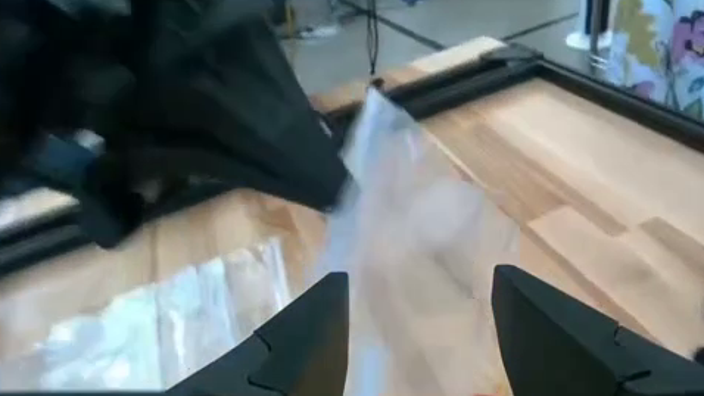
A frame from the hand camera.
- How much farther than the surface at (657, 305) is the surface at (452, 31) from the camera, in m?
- 2.80 metres.
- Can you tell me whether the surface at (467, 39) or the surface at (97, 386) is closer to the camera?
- The surface at (97, 386).
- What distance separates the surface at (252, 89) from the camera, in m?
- 0.17 metres.
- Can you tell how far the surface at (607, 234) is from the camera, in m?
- 0.36 metres.
